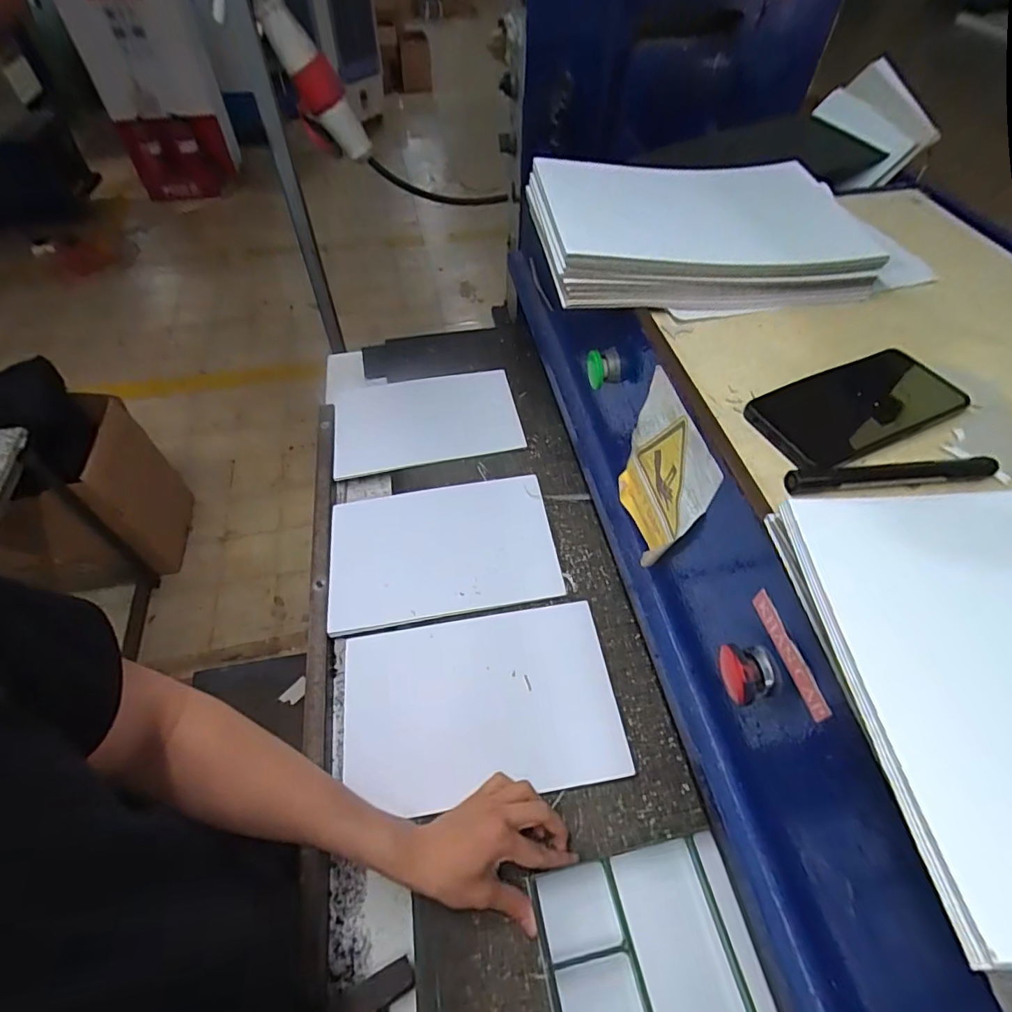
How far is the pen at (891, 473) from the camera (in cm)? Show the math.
Edges: (783, 482), (998, 466)
Actual size parallel to the image plane ~ 14.8 cm
Size in pixels = sqrt((998 - 783)**2 + (482 - 466)**2) = 216 px
Focal length ~ 510 px
Depth = focal length * actual size / size in pixels = 510 * 14.8 / 216 = 34.9 cm
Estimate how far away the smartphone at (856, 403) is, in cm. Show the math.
Edges: (743, 413), (969, 397)
Actual size parallel to the image plane ~ 17.4 cm
Size in pixels = sqrt((969 - 743)**2 + (413 - 397)**2) = 227 px
Depth = focal length * actual size / size in pixels = 510 * 17.4 / 227 = 39.1 cm
